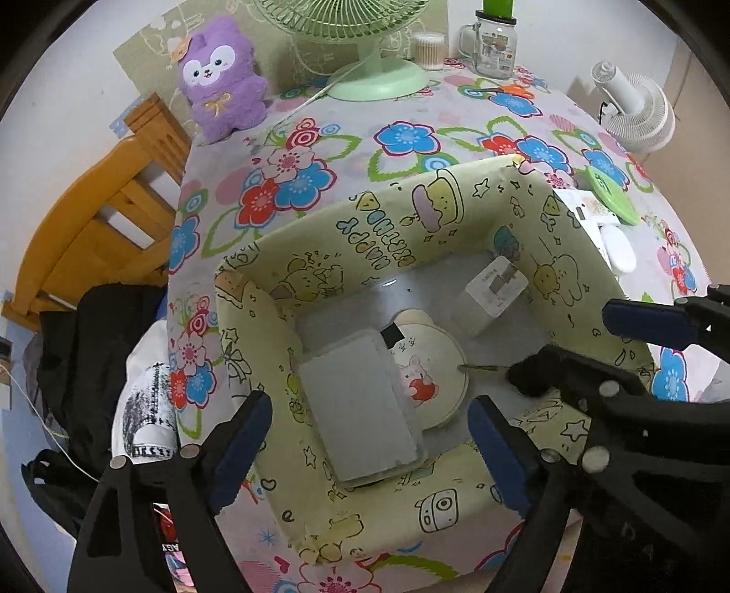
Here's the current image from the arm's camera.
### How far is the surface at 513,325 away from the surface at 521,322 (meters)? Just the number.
0.007

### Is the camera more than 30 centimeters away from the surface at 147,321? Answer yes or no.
Yes.

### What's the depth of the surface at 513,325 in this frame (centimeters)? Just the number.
19.3

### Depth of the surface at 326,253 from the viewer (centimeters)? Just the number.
15.8

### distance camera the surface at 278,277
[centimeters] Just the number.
16.1

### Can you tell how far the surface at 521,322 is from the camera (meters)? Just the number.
0.192

